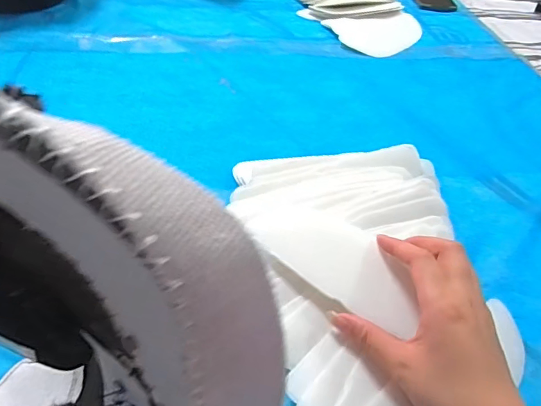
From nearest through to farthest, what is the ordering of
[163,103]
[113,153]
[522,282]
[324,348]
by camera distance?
[113,153]
[324,348]
[522,282]
[163,103]

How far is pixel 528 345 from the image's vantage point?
370mm

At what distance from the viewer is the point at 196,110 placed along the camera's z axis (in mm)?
537

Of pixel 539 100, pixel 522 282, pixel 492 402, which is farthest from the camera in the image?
pixel 539 100

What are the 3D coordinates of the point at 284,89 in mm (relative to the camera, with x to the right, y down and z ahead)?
(17, -145, 571)

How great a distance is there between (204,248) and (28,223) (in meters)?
0.05

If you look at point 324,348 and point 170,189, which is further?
point 324,348

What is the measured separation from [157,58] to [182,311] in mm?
558

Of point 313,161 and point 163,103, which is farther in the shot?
point 163,103

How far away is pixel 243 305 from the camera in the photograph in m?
0.11

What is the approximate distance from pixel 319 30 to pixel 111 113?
1.175 ft

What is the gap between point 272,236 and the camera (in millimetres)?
385

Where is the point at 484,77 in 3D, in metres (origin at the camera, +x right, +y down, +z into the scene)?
(0.315, -0.186, 0.657)

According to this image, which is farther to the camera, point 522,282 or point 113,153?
point 522,282

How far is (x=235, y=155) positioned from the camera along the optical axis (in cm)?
49.3

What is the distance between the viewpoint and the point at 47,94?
53.1cm

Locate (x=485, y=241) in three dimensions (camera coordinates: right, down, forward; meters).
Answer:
(0.205, 0.035, 0.439)

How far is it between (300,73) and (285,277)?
33.5 cm

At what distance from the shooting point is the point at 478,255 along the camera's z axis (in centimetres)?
42.6

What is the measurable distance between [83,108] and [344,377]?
0.40 meters

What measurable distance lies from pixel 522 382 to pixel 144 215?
35.3 cm

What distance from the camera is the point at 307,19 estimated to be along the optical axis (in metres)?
0.73

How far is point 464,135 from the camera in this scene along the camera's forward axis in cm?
55.6
